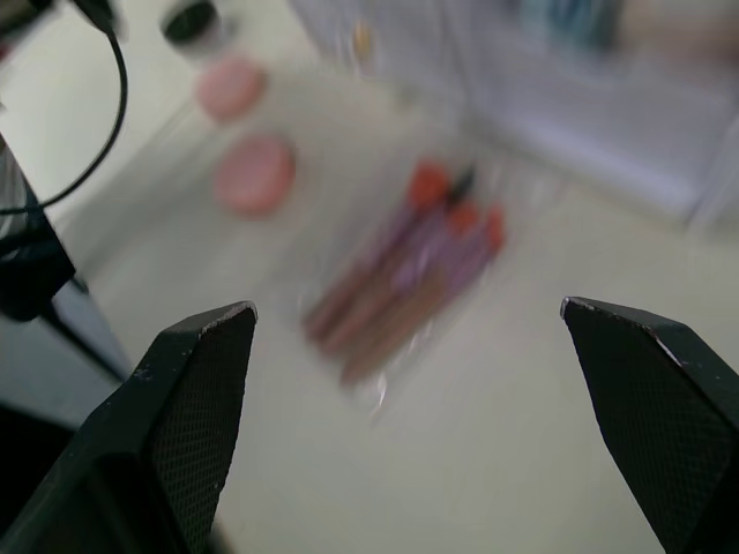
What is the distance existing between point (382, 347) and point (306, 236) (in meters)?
0.085

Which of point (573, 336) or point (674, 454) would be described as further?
point (573, 336)

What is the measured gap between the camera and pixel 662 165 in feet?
0.550

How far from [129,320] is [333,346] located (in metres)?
0.154

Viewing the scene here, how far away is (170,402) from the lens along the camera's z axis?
61mm

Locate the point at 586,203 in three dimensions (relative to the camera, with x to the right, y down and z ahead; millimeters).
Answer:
(96, -32, 203)

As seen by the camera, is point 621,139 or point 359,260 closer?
point 621,139

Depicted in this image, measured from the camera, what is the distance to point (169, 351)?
2.73 inches

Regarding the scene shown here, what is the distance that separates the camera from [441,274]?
216mm

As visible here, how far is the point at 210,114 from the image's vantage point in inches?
13.95

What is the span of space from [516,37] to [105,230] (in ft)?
1.039

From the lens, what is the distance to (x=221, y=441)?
3.04 inches

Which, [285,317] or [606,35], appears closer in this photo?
[606,35]

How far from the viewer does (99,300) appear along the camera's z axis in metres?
0.314

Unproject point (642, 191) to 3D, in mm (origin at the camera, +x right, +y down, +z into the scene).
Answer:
(113, -35, 188)

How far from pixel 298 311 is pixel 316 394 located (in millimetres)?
46

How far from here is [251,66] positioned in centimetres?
35.2

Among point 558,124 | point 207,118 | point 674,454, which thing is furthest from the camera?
point 207,118

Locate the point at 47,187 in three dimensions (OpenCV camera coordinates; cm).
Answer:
(-29.1, -7.9, 40.6)

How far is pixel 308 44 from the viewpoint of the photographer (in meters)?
0.342

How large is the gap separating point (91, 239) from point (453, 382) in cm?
30.3

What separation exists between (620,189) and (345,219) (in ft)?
0.443

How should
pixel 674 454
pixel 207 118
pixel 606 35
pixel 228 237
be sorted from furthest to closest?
pixel 207 118 > pixel 228 237 > pixel 606 35 > pixel 674 454
